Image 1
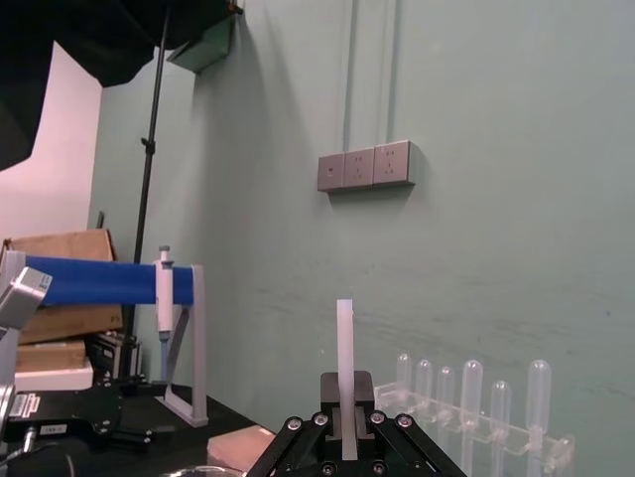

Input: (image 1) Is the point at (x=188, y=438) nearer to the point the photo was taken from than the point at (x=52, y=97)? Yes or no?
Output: Yes.
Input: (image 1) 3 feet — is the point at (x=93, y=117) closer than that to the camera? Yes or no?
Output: No.
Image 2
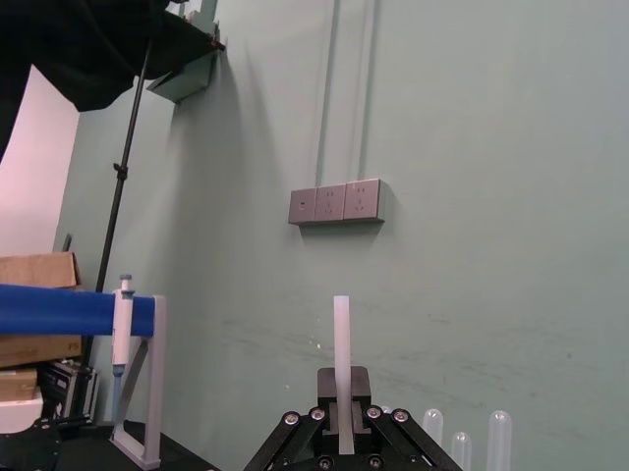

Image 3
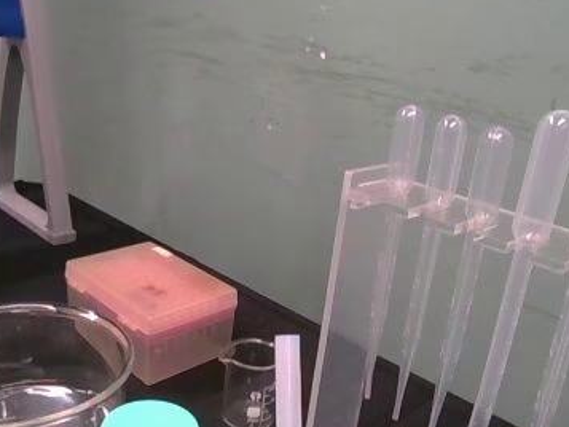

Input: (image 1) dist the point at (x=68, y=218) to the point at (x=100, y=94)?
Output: 2.8 feet.
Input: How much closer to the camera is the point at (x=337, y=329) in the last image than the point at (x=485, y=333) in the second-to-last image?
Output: 1.1 feet.
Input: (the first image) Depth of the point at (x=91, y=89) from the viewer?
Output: 8.2 feet.
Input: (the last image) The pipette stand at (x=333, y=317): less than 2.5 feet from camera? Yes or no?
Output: Yes.
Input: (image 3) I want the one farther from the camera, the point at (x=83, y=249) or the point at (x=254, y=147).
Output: The point at (x=254, y=147).
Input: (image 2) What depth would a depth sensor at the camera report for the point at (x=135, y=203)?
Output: 5.6 feet.
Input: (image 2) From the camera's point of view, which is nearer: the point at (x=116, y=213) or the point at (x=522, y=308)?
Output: The point at (x=522, y=308).
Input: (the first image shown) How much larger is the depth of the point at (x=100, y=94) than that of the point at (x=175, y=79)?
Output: 2.6 feet.
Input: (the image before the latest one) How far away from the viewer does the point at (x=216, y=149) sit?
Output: 4.4 feet.
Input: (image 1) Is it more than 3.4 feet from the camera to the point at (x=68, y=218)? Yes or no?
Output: Yes.
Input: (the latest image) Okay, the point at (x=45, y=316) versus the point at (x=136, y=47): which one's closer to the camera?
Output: The point at (x=45, y=316).
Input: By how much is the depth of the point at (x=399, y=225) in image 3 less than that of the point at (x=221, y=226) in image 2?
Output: 3.0 feet.
